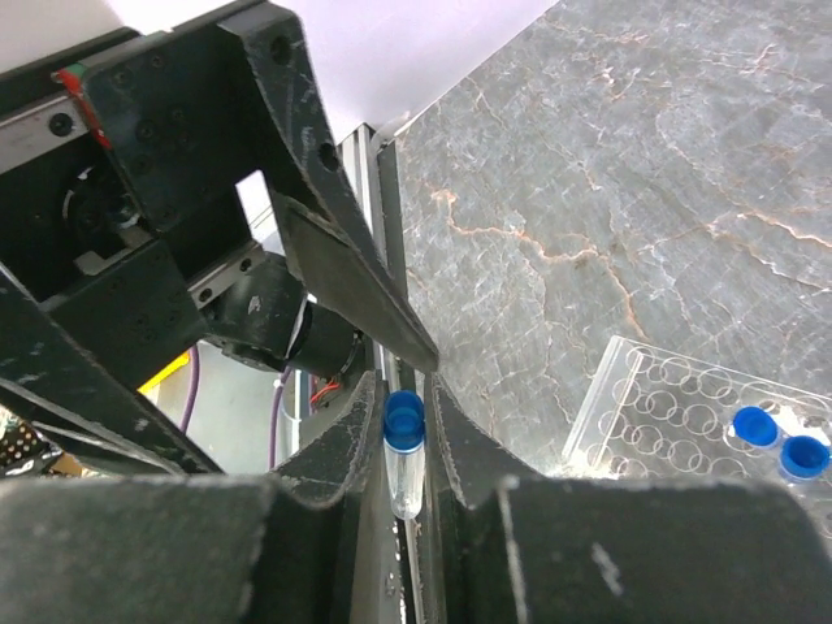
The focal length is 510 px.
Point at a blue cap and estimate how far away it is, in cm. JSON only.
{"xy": [804, 455], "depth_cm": 17.2}
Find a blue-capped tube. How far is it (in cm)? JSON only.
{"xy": [406, 408], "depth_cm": 13.6}
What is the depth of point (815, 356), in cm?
24.8
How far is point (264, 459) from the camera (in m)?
0.526
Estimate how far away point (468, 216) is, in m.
0.454
